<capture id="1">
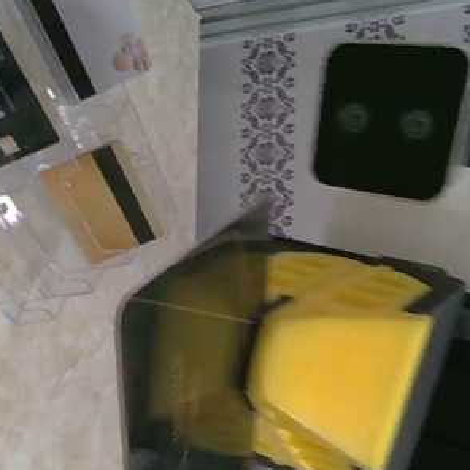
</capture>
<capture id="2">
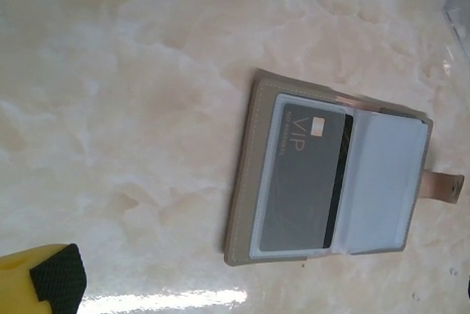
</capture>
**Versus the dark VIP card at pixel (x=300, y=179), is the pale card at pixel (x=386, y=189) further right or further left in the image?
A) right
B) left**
A) right

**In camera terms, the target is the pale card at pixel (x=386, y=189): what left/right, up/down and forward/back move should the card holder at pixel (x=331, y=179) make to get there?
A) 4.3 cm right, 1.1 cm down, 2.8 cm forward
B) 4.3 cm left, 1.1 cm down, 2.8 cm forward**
A) 4.3 cm right, 1.1 cm down, 2.8 cm forward

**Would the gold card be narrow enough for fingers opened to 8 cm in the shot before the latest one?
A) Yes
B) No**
A) Yes

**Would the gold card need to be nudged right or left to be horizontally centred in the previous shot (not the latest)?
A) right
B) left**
A) right

